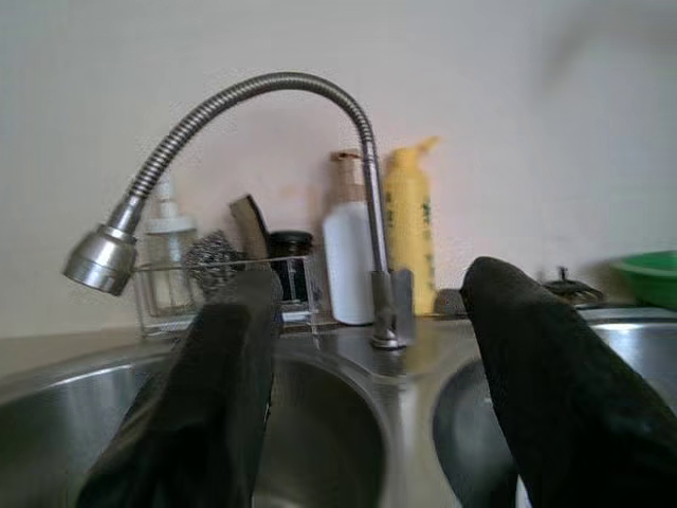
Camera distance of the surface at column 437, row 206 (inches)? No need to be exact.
~20 inches.
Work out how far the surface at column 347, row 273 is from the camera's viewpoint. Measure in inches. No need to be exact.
~18 inches.
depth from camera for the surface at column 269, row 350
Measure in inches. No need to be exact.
~3 inches.
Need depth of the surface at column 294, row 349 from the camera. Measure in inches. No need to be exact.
~17 inches.
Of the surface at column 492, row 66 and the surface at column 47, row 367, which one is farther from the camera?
The surface at column 492, row 66.
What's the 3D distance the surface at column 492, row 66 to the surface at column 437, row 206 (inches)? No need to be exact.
~7 inches.
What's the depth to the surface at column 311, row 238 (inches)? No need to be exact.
~20 inches.
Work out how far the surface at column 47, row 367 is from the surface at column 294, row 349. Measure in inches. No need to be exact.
~10 inches.
